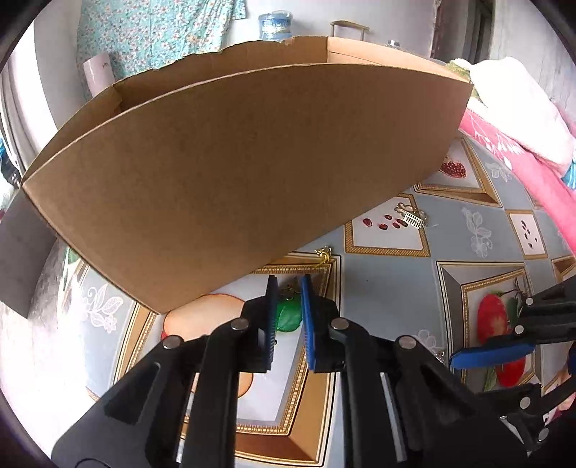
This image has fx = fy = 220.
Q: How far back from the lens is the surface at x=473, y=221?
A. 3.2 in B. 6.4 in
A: B.
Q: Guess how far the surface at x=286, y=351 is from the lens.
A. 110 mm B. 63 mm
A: A.
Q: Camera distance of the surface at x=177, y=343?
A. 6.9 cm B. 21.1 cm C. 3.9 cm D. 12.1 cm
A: A.
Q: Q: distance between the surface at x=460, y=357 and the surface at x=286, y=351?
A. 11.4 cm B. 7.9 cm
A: A.
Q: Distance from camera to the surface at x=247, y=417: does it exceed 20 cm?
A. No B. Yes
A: A.
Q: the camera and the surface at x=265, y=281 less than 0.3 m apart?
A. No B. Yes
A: B.
